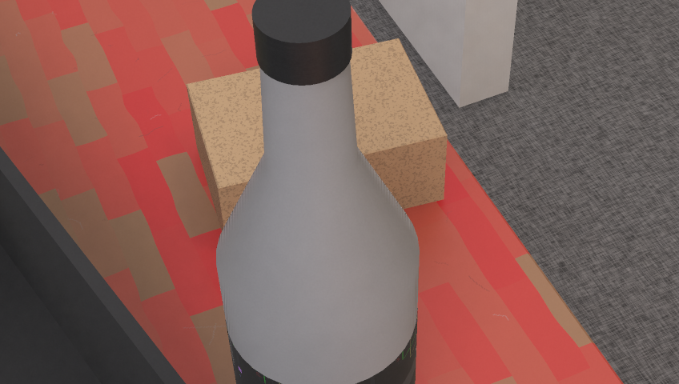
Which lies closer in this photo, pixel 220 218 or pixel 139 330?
pixel 139 330

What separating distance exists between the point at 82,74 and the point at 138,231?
0.147m

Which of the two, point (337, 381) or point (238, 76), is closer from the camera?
point (337, 381)

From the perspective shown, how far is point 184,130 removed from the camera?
754 millimetres

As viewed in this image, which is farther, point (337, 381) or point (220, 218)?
point (220, 218)

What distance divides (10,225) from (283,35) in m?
0.318

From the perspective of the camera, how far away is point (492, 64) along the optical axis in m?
1.943

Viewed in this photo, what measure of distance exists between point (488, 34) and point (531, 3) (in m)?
0.310

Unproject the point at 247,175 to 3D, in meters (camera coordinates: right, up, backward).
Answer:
(-0.050, 0.009, -0.651)

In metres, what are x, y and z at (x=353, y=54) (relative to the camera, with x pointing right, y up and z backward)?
(0.008, 0.083, -0.714)

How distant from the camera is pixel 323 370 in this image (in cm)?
43.8

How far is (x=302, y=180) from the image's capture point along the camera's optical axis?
0.394 meters

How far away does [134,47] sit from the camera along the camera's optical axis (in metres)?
0.808

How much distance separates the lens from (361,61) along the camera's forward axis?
0.710 m

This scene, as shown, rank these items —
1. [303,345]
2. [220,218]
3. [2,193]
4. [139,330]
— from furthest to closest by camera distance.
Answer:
[220,218] > [2,193] > [139,330] > [303,345]

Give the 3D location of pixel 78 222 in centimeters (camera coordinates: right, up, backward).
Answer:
(-15.4, -1.8, -70.5)

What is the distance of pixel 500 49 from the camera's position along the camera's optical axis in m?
1.926

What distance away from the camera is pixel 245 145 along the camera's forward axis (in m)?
0.666

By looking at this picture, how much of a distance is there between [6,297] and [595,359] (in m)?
0.324

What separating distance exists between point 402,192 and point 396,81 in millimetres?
65

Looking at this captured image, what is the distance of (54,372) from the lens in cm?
63.0

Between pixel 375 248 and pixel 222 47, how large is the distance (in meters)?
0.416

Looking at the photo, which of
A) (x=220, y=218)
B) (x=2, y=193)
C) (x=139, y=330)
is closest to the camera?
(x=139, y=330)
